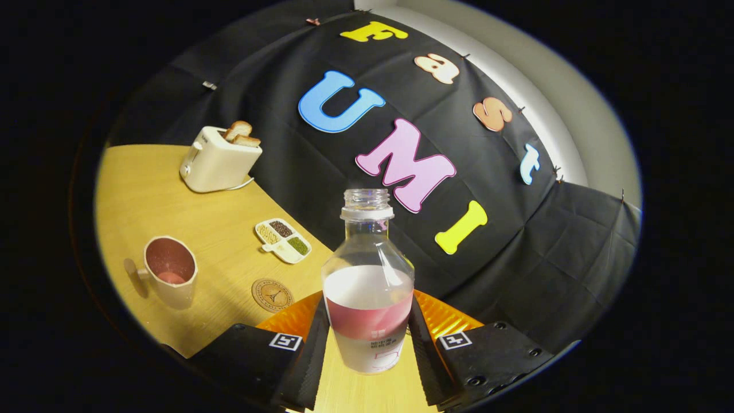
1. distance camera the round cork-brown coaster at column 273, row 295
Depth: 11.4 inches.
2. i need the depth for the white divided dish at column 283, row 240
About 18.1 inches from the camera.
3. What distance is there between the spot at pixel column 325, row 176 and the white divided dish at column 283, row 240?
approx 14.2 inches
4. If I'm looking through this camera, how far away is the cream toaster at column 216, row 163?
13.0 inches or so.
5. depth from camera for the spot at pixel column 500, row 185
30.4 inches from the camera.
